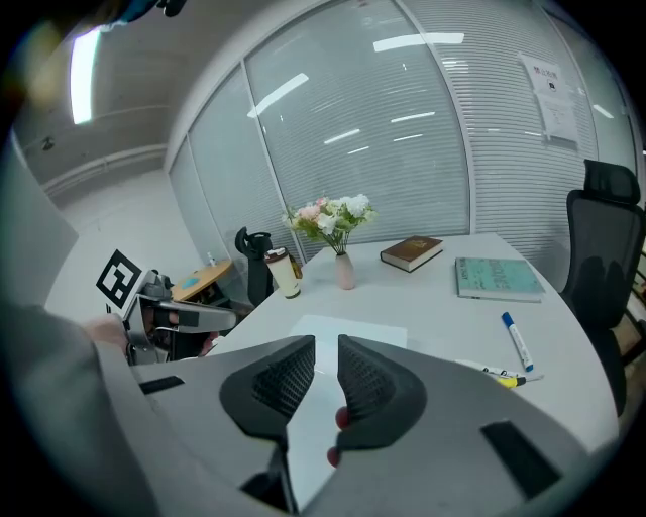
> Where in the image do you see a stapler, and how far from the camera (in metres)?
I don't see the stapler anywhere in the frame.
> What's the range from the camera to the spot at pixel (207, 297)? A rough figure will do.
around 1.74 metres
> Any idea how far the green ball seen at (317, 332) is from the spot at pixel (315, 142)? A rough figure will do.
I don't see any green ball in this image.
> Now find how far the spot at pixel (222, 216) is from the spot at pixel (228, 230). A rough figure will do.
around 0.16 metres
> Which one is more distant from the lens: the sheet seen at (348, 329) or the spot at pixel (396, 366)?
the sheet seen at (348, 329)
